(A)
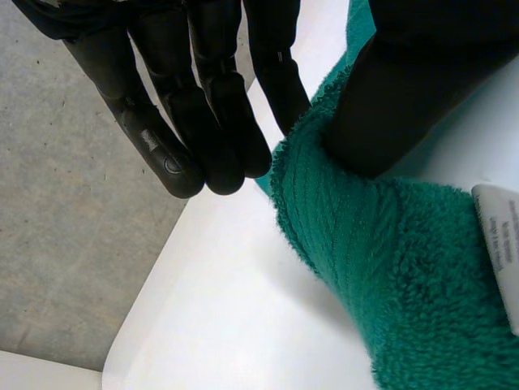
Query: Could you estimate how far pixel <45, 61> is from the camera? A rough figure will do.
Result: 19 inches.
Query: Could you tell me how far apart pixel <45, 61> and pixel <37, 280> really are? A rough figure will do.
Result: 14 inches.
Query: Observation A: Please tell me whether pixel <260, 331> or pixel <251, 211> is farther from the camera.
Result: Pixel <251, 211>.
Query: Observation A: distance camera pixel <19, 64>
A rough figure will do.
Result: 19 inches.
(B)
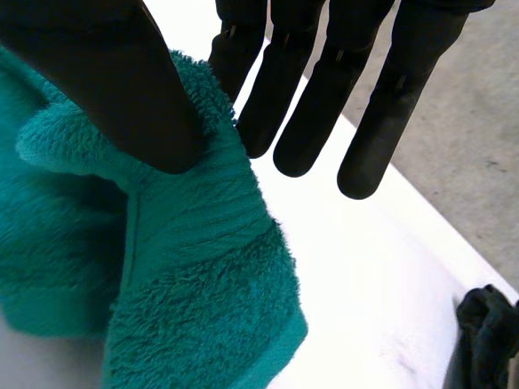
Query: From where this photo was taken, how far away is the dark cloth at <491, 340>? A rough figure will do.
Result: 12 inches.
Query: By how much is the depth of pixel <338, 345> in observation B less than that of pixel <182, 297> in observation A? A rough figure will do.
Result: 7 inches.
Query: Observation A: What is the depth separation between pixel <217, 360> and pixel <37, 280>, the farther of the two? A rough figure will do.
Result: 9 inches.
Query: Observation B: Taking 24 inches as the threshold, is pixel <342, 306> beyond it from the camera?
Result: Nope.
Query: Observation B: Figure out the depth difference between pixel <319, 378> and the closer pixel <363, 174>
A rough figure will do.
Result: 3 inches.
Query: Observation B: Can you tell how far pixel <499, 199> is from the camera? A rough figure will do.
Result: 21 inches.
